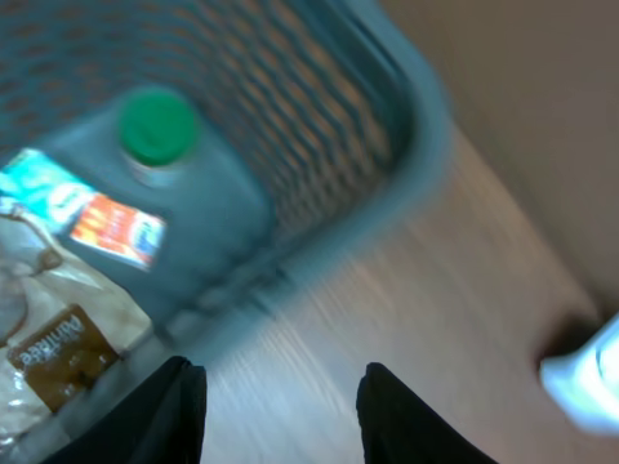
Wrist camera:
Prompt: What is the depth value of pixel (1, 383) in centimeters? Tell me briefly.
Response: 31.8 centimeters.

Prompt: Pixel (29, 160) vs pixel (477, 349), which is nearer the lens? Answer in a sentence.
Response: Pixel (29, 160) is nearer the lens.

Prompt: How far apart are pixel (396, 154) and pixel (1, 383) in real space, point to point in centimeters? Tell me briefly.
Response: Best guess: 35.2 centimeters.

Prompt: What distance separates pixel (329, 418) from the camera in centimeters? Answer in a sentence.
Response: The depth is 47.0 centimeters.

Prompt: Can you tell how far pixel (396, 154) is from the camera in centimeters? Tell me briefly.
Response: Around 26.3 centimeters.

